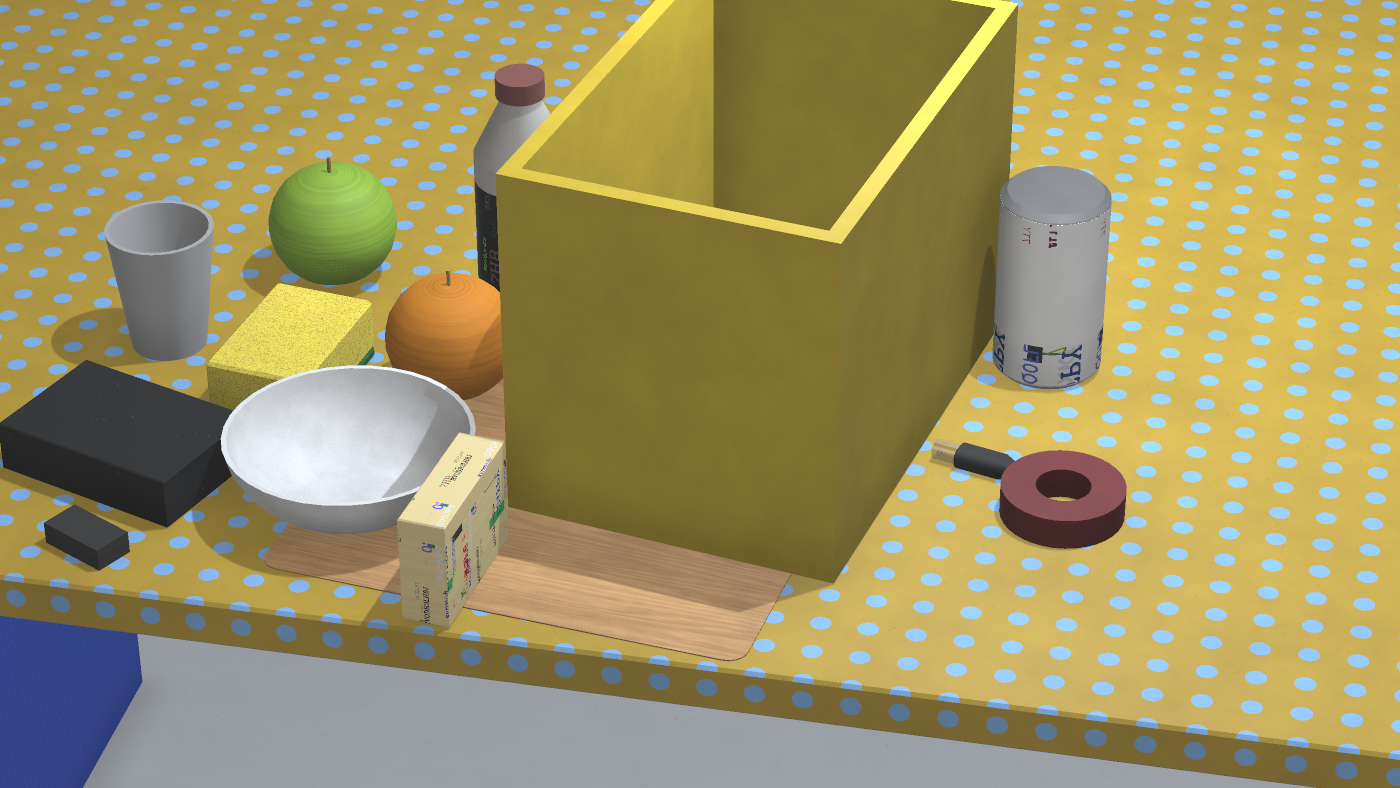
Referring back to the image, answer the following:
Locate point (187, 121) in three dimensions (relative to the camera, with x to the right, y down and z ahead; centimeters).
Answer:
(-35.0, -18.6, 248.9)

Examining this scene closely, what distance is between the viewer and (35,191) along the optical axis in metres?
2.409

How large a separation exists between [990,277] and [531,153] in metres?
0.354

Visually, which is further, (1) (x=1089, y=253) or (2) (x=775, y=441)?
(1) (x=1089, y=253)

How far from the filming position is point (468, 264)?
2.329 metres

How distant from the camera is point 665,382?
6.588 feet

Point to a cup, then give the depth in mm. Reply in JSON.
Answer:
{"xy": [163, 275], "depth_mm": 2191}

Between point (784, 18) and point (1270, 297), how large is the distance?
1.184 feet

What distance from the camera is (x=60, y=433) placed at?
210.8 cm

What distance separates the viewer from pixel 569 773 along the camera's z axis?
10.507 ft

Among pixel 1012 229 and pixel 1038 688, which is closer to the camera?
pixel 1038 688

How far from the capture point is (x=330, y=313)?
2204 mm

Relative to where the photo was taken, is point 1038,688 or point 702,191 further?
point 702,191

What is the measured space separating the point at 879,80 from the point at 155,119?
0.562 metres

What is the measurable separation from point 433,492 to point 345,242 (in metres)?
0.318

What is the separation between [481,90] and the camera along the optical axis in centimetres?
252.6

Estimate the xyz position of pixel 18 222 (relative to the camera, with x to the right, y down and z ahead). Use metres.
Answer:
(-0.444, -0.112, 2.375)

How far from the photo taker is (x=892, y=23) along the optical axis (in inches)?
85.68
